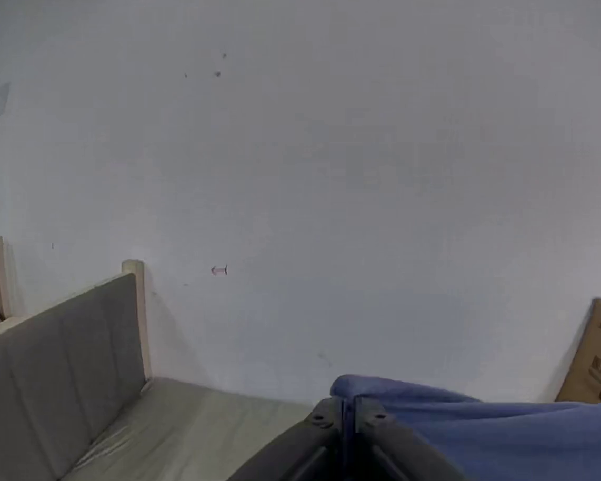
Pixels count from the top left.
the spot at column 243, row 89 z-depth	0.752 m.
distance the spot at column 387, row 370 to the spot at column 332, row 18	1.031 m.
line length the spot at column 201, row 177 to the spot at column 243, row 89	0.264 m.
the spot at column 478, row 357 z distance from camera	0.760 m.
